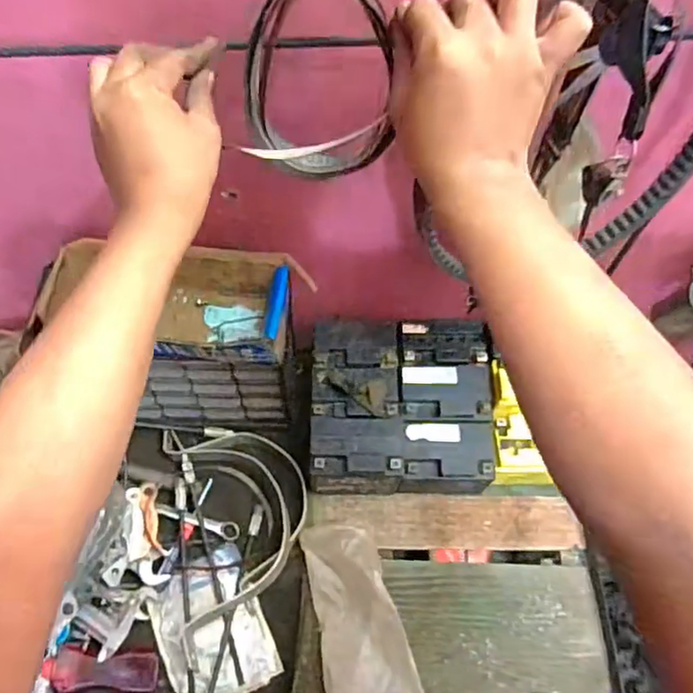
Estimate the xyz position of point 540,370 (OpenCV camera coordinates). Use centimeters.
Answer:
(10.5, 1.4, 34.8)

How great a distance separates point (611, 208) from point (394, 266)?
0.838ft

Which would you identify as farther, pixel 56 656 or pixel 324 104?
pixel 56 656

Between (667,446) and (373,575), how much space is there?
476 millimetres

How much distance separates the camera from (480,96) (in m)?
0.367

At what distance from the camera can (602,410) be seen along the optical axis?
32.5 cm

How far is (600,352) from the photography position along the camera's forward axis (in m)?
0.332

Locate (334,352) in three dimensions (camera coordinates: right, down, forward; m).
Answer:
(-0.019, 0.009, 0.786)

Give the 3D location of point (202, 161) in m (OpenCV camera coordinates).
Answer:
(-0.096, -0.121, 0.395)

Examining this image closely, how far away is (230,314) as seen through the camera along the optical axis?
66.3 centimetres

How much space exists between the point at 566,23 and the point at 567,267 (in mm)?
137

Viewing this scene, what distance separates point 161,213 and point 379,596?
0.523 metres

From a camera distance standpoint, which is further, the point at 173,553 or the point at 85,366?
the point at 173,553

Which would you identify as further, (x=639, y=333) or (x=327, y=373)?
(x=327, y=373)

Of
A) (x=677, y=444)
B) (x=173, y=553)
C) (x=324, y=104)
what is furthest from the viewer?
(x=173, y=553)

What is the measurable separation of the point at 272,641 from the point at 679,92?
0.688 meters

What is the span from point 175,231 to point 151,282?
0.125ft

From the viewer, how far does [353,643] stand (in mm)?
698

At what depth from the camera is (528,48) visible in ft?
1.198

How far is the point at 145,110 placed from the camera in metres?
0.370

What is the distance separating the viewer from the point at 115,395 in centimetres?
34.8

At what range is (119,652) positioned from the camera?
2.163ft

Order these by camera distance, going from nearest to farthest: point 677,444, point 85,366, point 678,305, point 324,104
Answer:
point 677,444
point 85,366
point 324,104
point 678,305
